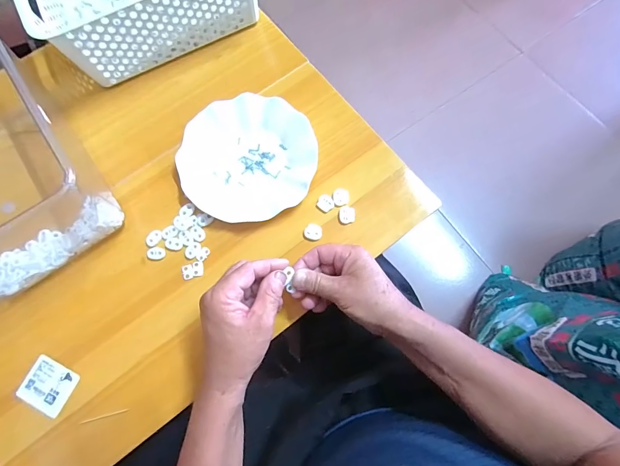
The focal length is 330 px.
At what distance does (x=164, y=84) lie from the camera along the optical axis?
1.677 feet

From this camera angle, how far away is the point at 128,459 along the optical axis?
40.2 cm

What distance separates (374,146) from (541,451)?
1.243ft

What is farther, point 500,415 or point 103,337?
point 103,337

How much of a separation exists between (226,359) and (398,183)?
304 mm

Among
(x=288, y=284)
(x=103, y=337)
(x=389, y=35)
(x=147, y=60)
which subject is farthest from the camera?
(x=389, y=35)

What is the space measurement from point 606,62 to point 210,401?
1596 millimetres

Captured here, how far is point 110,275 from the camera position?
0.433 metres

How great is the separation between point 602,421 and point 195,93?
625mm

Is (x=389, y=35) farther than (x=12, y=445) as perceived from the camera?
Yes

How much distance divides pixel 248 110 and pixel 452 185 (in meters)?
0.955

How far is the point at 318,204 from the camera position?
0.441m

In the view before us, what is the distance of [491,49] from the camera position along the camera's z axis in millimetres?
1083

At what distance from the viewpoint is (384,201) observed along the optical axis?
444 millimetres

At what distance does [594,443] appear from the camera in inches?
11.75

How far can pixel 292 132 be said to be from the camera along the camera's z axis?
46.0 cm

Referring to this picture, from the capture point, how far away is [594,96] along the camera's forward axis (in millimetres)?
1161

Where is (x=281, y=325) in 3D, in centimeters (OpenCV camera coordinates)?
(-3.4, 11.2, 40.7)

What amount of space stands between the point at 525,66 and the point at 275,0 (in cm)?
95.1

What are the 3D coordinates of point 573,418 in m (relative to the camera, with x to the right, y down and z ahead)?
(0.246, 0.172, 0.311)

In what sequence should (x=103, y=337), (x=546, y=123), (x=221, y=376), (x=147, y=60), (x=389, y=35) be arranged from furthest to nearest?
(x=389, y=35)
(x=546, y=123)
(x=147, y=60)
(x=103, y=337)
(x=221, y=376)

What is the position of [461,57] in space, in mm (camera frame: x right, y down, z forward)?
(535, -623, 1140)
